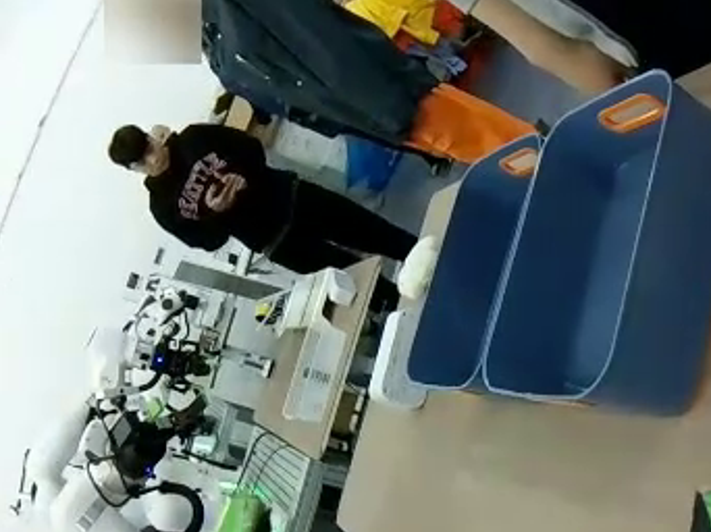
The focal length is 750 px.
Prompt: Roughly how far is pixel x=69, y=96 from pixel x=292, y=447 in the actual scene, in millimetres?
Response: Best guess: 3956 mm.

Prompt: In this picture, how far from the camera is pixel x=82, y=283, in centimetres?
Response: Roughly 512.5 cm.

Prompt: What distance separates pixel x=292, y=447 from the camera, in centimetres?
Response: 234.5 cm from the camera.

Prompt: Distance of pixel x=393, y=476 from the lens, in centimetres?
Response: It's about 104.4 cm away.

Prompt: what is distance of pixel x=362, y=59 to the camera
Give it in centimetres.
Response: Around 220.5 cm.

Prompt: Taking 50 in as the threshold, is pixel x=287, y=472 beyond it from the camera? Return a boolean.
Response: true

